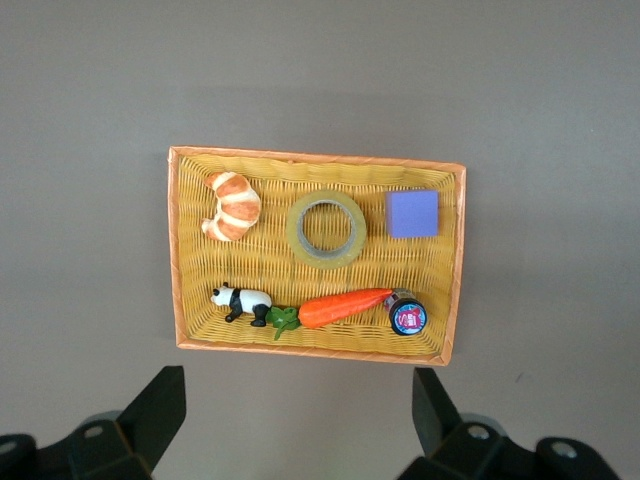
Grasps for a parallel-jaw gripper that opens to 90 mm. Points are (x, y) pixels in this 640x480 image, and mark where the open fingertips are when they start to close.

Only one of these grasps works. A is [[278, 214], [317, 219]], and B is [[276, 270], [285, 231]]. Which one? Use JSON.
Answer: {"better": "A", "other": "finger_hits_object"}

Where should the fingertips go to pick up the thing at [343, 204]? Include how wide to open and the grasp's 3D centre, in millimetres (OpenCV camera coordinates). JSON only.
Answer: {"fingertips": [[281, 226], [310, 227]], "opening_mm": 42, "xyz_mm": [-40, -26, 566]}

